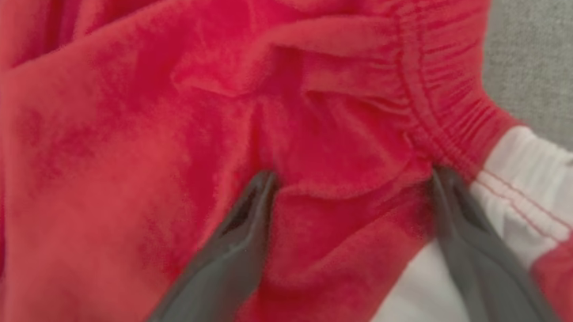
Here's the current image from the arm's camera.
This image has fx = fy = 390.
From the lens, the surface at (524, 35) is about 0.090m away.
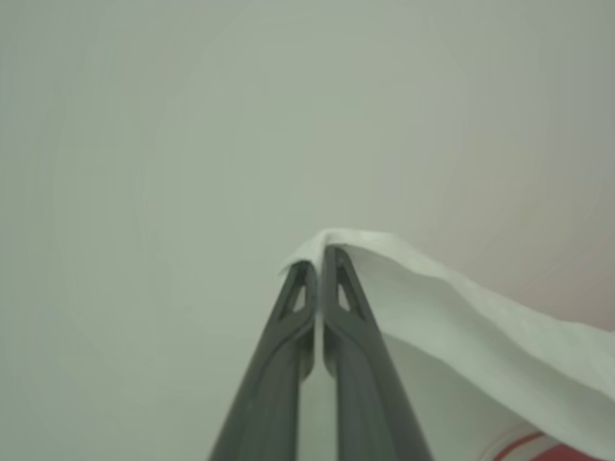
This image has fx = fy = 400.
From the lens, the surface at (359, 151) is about 0.283m away.
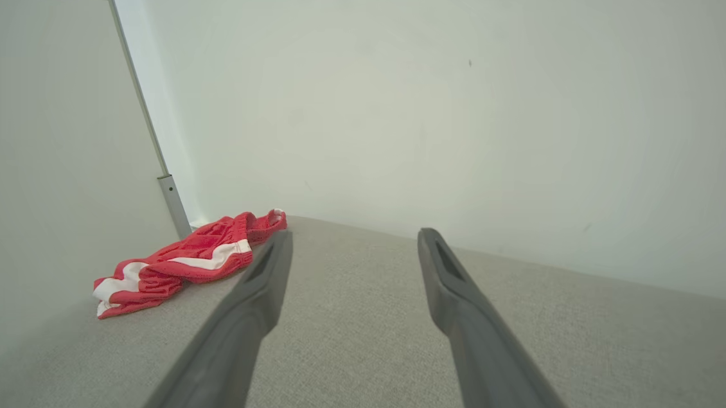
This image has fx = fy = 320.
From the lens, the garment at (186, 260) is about 0.402m away.
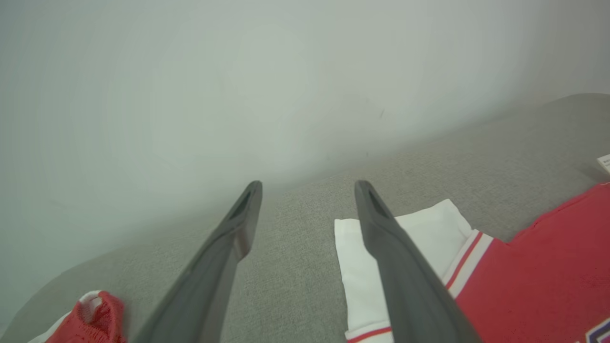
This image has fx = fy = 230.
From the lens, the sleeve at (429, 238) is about 0.250m away.
